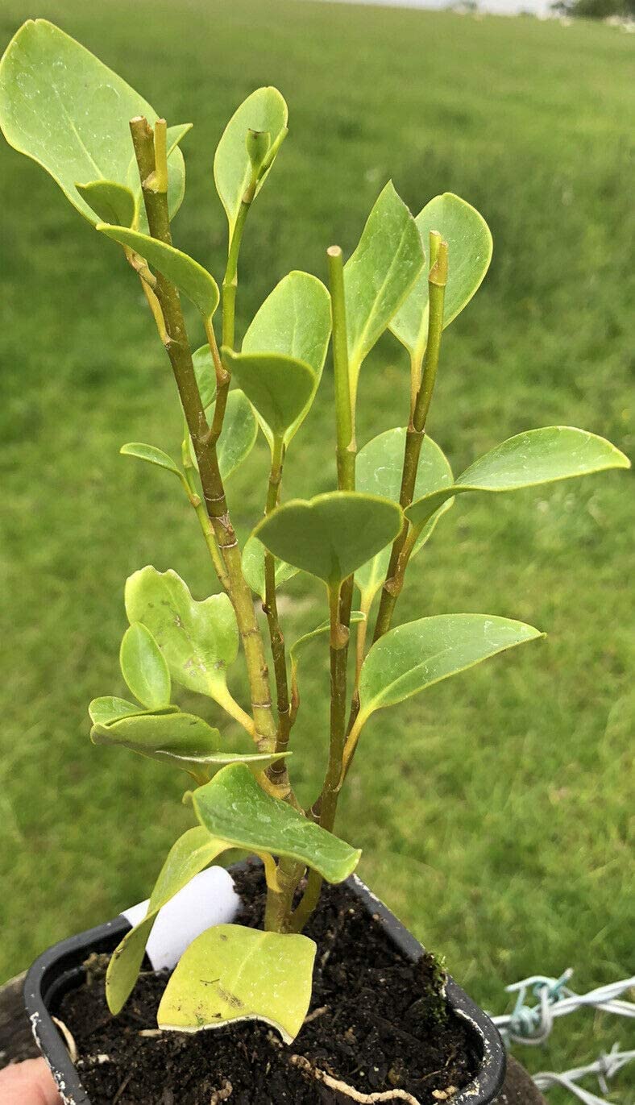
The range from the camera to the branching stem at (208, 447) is 26.9 cm.
